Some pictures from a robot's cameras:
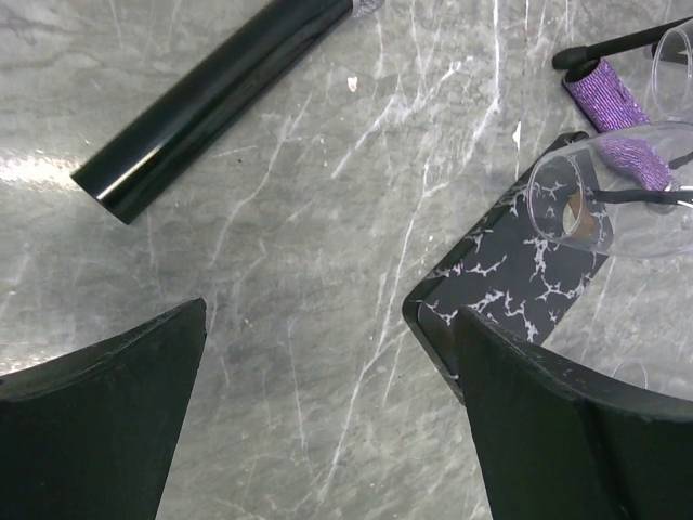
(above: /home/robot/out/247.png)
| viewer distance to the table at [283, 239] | 287 mm |
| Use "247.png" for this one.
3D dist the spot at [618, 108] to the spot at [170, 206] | 420 mm |
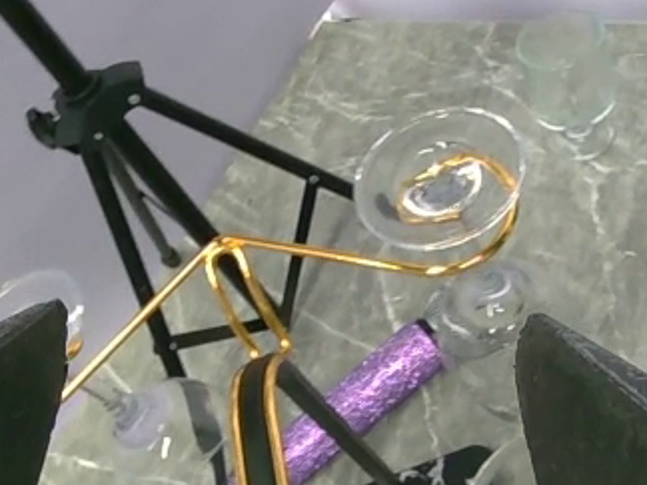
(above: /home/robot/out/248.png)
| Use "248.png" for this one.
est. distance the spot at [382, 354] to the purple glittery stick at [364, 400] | 37 mm |
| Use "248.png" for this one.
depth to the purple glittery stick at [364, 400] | 573 mm |
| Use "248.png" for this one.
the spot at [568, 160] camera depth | 670 mm |
